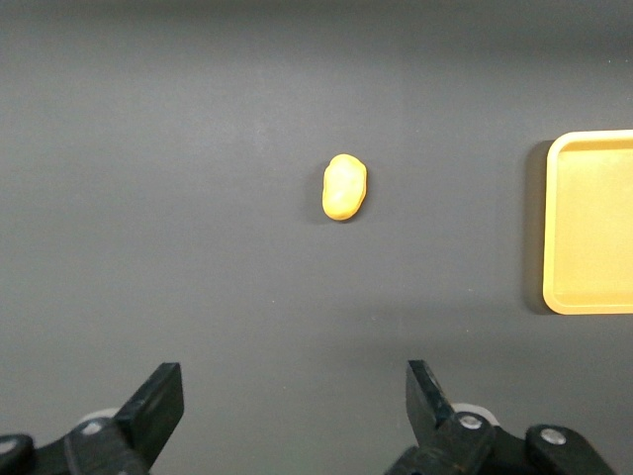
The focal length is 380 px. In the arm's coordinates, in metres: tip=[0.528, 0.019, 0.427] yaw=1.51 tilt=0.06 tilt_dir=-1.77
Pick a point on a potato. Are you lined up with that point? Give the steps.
Potato: at (345, 187)
Going straight down, the gripper lands at: (328, 259)
Error right in the image ~ 0.027 m
Error up in the image ~ 0.107 m
Image right, in the arm's axes = (cos(yaw), sin(yaw)) = (cos(1.51), sin(1.51)) = (0.061, 0.998)
Image up, in the arm's axes = (-sin(yaw), cos(yaw)) = (-0.998, 0.061)
Move = error right * image right + error up * image up = 0.027 * (0.061, 0.998) + 0.107 * (-0.998, 0.061) = (-0.105, 0.033) m
Target = tip + move = (0.528, 0.019) + (-0.105, 0.033) = (0.423, 0.052) m
Distance to move = sqrt((-0.105)**2 + 0.033**2) = 0.110 m
Lined up (within 0.02 m)? 0.110 >= 0.02, so no
